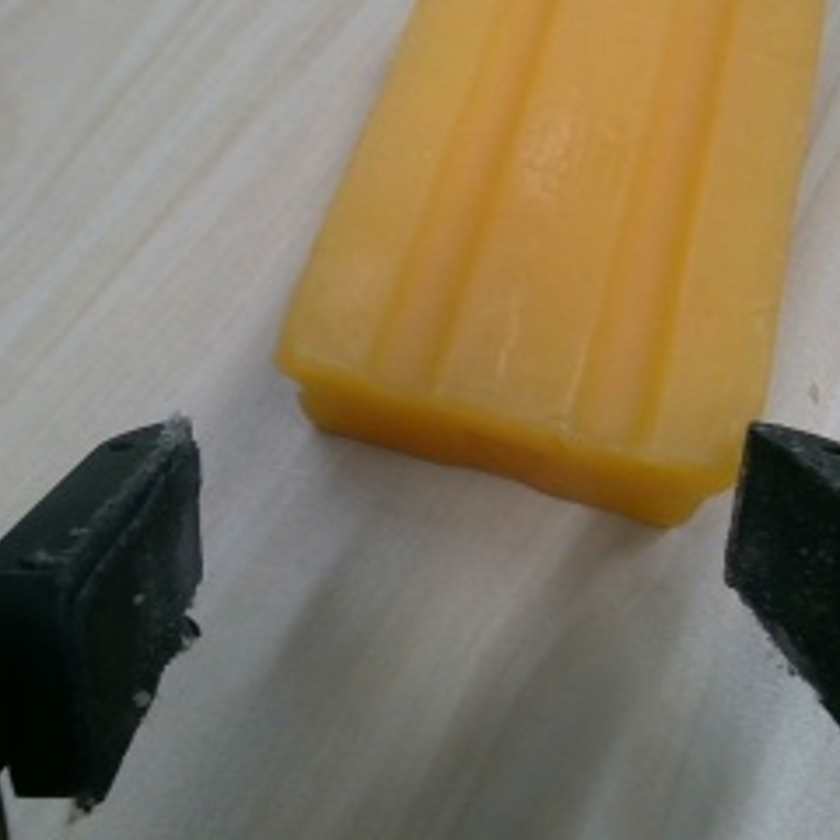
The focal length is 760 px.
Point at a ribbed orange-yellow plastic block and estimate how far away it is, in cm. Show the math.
Location: (530, 337)
Opposite edges: (360, 154), (780, 274)
Span in pixels = √((780 - 360)² + (274 - 154)²) = 437 px
Real span ≈ 6.8 cm
Distance = focal length × real span / span in pixels = 760 × 6.8 / 437 = 11.8 cm
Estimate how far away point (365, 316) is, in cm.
11.4
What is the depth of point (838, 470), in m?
0.08
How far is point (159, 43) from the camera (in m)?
0.18
